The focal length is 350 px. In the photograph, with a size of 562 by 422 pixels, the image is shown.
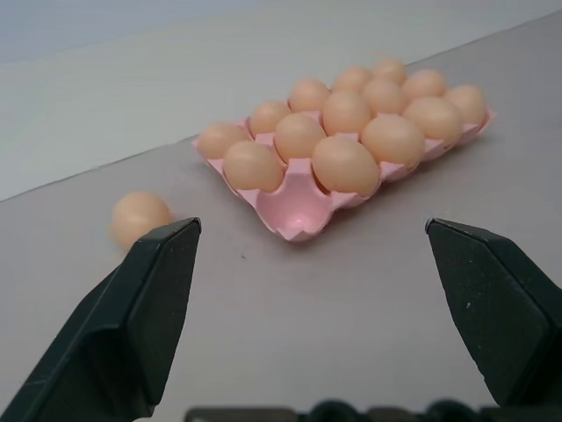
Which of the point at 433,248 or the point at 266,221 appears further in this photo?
the point at 266,221

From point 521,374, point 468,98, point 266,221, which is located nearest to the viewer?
point 521,374

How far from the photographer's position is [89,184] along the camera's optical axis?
0.282 m

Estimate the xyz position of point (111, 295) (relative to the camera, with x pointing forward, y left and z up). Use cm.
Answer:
(6.3, 3.1, -1.5)

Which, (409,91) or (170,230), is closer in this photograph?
(170,230)

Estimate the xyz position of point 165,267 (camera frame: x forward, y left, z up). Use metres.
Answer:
(0.074, 0.025, -0.012)

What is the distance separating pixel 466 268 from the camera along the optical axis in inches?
3.31

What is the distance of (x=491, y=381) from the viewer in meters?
0.073

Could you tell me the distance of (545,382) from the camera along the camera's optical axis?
63mm

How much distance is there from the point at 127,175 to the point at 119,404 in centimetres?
25.3

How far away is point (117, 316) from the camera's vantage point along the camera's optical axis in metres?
0.059

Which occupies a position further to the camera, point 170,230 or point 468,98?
point 468,98

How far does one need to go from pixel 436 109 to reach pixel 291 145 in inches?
4.31

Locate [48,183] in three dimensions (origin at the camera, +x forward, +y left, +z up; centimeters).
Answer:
(28.8, 19.6, 2.5)

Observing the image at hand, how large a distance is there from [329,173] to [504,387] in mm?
166

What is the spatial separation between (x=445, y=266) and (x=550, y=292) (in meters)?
0.030

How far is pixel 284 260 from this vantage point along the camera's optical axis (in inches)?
8.48

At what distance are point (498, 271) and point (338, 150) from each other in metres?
0.163

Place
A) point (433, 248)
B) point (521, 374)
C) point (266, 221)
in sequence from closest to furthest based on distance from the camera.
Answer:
point (521, 374)
point (433, 248)
point (266, 221)

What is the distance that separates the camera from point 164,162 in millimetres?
297

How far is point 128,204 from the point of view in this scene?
0.213 metres

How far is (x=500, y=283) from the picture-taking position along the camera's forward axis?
0.071 m

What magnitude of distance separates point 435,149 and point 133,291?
0.241 meters
